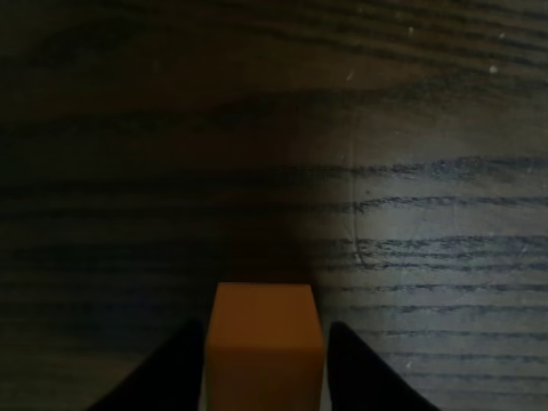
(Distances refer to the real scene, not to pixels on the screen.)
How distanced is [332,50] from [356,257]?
0.172 ft

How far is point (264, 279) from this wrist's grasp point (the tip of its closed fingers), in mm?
17

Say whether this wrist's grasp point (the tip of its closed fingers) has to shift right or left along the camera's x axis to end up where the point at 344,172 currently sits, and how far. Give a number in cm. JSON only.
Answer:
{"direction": "right", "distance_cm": 2.1}

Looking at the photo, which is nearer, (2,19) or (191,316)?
(2,19)

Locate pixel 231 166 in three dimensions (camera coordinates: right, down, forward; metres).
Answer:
(-0.011, -0.010, 0.092)

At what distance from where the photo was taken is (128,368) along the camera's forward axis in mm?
109

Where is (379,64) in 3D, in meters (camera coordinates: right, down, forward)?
(0.024, -0.033, 0.086)

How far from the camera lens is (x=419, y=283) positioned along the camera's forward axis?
0.340 feet

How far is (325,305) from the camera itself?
0.105m

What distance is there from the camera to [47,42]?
0.082m

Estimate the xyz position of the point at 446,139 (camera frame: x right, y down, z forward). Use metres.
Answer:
(0.042, -0.016, 0.092)

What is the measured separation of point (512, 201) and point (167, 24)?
9.6 centimetres

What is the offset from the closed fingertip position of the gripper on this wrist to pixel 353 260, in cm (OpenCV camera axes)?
(2.5, -2.1, 0.5)

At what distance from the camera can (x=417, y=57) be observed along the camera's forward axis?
0.283 feet

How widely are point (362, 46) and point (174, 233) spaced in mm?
65

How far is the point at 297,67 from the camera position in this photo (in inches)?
3.39

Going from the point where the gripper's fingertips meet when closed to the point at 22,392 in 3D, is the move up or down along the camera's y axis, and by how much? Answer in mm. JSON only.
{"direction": "down", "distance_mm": 22}

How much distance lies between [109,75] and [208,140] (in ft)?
0.090

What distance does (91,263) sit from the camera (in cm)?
9.9

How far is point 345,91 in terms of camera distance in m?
0.088

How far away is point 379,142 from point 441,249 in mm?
35

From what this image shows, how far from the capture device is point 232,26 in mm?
83

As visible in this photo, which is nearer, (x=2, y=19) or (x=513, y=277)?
(x=2, y=19)
